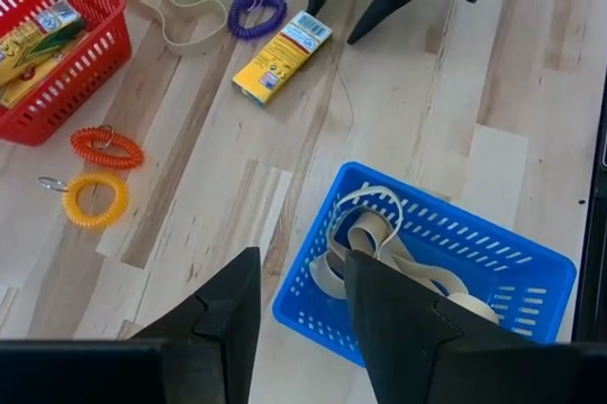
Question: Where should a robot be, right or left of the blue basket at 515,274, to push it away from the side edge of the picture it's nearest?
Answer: right

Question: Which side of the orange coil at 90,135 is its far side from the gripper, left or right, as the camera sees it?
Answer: left

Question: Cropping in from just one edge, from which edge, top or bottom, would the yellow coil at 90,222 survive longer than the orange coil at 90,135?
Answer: top

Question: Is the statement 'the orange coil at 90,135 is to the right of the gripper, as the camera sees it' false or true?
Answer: false

